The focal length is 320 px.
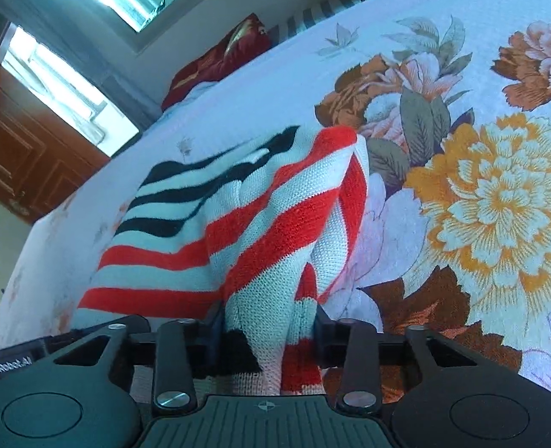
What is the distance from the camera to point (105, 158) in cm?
261.8

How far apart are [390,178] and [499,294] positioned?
0.098 metres

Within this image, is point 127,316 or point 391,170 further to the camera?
point 391,170

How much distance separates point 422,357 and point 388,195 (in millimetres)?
127

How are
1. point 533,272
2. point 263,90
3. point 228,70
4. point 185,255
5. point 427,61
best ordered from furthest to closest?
1. point 228,70
2. point 263,90
3. point 427,61
4. point 185,255
5. point 533,272

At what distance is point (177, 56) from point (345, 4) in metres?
1.076

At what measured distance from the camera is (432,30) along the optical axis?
23.1 cm

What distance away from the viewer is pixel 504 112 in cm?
15.2

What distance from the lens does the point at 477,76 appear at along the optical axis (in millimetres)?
177

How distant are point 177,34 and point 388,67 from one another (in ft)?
6.000

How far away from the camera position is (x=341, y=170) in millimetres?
138

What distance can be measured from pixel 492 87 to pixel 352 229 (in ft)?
0.497

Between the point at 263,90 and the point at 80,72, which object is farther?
the point at 80,72

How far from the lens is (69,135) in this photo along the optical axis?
2.358m

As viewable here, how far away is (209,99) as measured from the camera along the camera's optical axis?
454 mm

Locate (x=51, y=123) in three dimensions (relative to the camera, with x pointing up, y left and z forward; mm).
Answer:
(909, 1982, 2199)

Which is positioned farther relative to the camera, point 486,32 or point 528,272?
point 486,32

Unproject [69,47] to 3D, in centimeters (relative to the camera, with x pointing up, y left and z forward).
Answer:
(111.9, 127.2, 144.3)

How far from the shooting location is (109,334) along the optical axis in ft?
0.262

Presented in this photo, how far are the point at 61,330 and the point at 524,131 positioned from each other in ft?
1.877

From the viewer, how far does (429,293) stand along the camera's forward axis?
0.445 feet

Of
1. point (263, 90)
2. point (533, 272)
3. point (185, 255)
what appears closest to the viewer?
point (533, 272)

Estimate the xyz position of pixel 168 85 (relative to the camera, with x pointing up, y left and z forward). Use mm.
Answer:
(904, 690, 1845)
